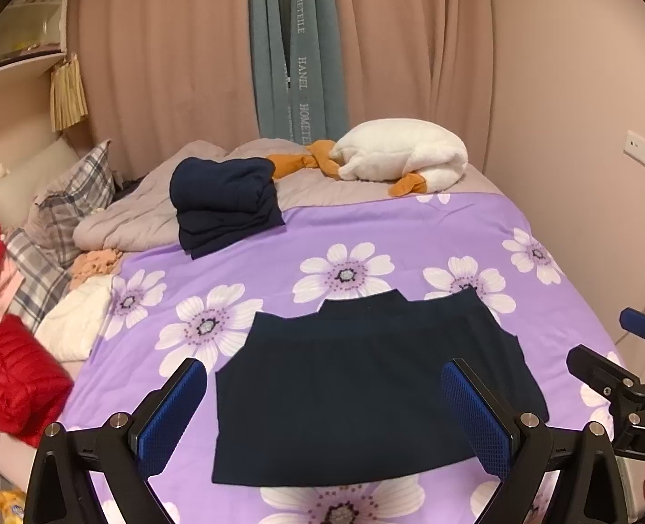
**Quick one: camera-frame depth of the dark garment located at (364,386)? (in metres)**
0.405

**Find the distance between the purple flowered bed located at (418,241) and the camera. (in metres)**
0.722

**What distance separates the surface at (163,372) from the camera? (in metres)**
0.444

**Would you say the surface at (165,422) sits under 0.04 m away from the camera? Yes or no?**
no

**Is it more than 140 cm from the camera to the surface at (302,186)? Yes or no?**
no

